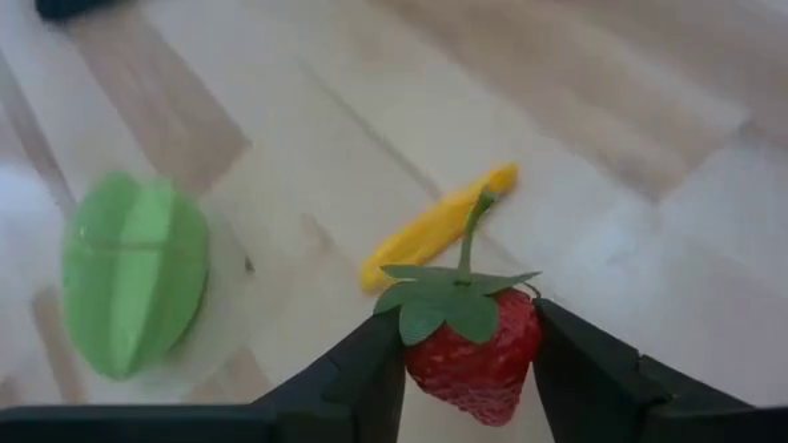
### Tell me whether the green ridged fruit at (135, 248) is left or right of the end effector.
Left

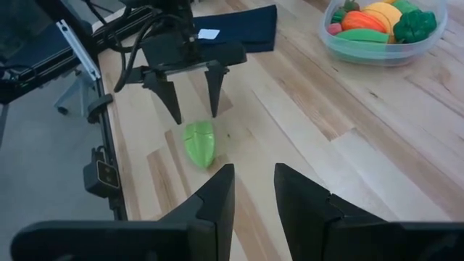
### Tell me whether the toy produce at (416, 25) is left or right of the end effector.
Right

